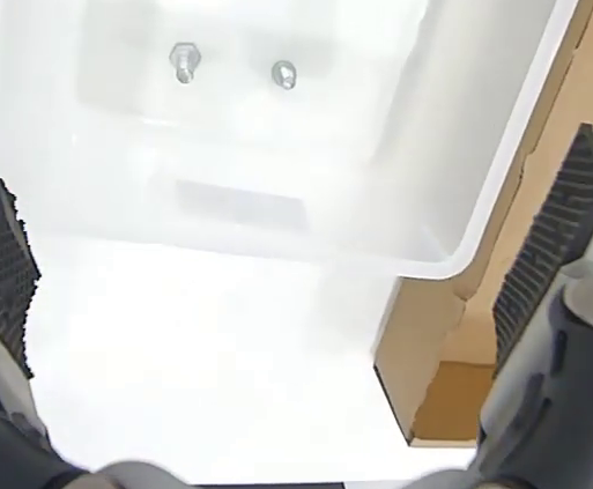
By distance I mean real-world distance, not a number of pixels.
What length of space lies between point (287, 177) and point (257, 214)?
7.7 centimetres

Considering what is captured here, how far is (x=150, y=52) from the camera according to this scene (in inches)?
10.40

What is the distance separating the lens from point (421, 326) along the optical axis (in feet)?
1.114

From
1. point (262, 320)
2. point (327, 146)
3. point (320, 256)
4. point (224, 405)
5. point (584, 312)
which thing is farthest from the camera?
point (224, 405)

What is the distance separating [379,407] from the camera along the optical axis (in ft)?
1.407

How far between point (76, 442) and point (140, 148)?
0.718 ft

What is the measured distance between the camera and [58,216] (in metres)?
0.205

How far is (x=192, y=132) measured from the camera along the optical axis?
29.1 centimetres

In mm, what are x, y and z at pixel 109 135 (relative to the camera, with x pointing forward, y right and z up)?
(285, -100, 55)

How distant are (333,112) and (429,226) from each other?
8.3 centimetres

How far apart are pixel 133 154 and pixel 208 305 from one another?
0.109 metres

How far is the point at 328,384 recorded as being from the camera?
40.6 centimetres

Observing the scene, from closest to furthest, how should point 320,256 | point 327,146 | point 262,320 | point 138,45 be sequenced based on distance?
point 320,256
point 138,45
point 327,146
point 262,320

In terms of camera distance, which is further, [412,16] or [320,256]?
[412,16]

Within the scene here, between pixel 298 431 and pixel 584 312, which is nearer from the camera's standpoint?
pixel 584 312

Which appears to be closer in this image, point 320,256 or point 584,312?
point 584,312

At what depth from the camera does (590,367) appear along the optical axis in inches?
3.03

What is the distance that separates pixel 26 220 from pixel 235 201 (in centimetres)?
8.3

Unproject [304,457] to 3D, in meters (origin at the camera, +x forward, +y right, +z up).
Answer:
(0.441, 0.002, -0.155)

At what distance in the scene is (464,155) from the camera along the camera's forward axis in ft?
0.809

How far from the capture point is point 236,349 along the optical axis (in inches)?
14.81

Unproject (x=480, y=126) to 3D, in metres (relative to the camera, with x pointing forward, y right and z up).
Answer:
(0.236, 0.077, 0.050)

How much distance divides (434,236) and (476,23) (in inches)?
4.71
